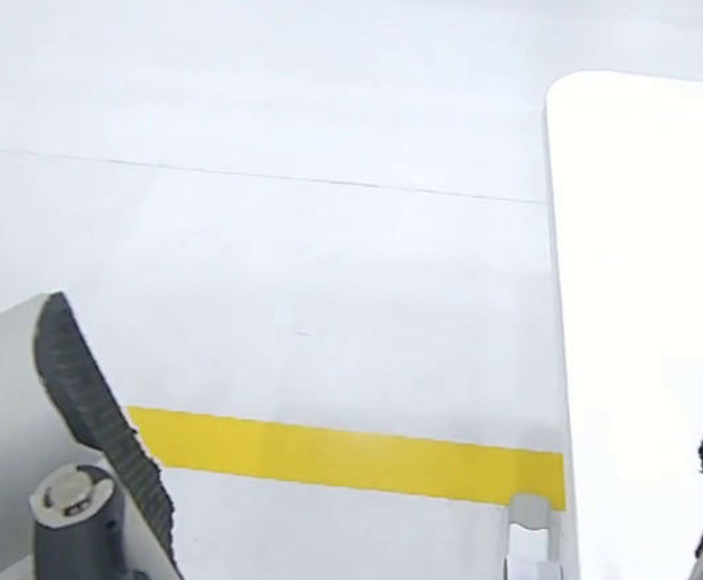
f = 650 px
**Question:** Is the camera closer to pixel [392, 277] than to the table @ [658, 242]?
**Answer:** No.

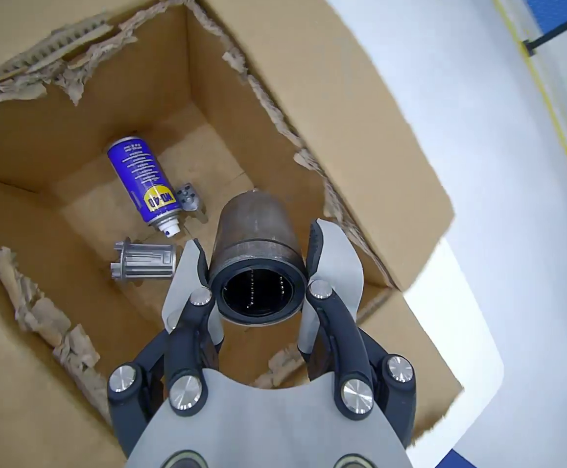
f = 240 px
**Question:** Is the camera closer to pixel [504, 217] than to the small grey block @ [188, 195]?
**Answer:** No.

